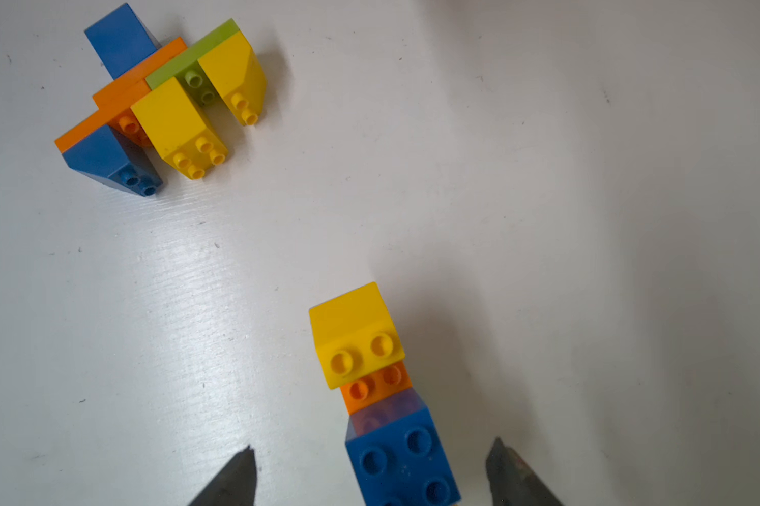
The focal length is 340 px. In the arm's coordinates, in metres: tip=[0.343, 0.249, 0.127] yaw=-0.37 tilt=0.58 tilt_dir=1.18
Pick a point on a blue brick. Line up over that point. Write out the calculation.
Blue brick: at (398, 460)
Spot straight below the gripper: (366, 440)
Error right in the picture ≈ 0.012 m
Error up in the picture ≈ -0.007 m
Picture right, in the arm's axes = (cos(yaw), sin(yaw)) = (cos(-0.37), sin(-0.37)) = (0.932, -0.362)
Picture up, in the arm's axes = (-sin(yaw), cos(yaw)) = (0.362, 0.932)
Move = error right * picture right + error up * picture up = 0.012 * (0.932, -0.362) + (-0.007) * (0.362, 0.932) = (0.009, -0.011) m
New position = tip + move = (0.343, 0.249) + (0.009, -0.011) = (0.352, 0.238) m
Length of the move = sqrt(0.009^2 + (-0.011)^2) = 0.014 m
Already lined up (within 0.02 m)? 0.014 < 0.02, so yes
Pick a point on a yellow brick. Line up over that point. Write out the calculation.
Yellow brick: at (188, 145)
Spot straight below the gripper: (366, 440)
Error right in the picture ≈ -0.107 m
Error up in the picture ≈ 0.137 m
Picture right, in the arm's axes = (cos(yaw), sin(yaw)) = (cos(-0.37), sin(-0.37)) = (0.932, -0.362)
Picture up, in the arm's axes = (-sin(yaw), cos(yaw)) = (0.362, 0.932)
Move = error right * picture right + error up * picture up = -0.107 * (0.932, -0.362) + 0.137 * (0.362, 0.932) = (-0.050, 0.166) m
New position = tip + move = (0.343, 0.249) + (-0.050, 0.166) = (0.293, 0.415) m
Length of the move = sqrt((-0.050)^2 + 0.166^2) = 0.173 m
Already lined up (within 0.02 m)? 0.173 >= 0.02, so no
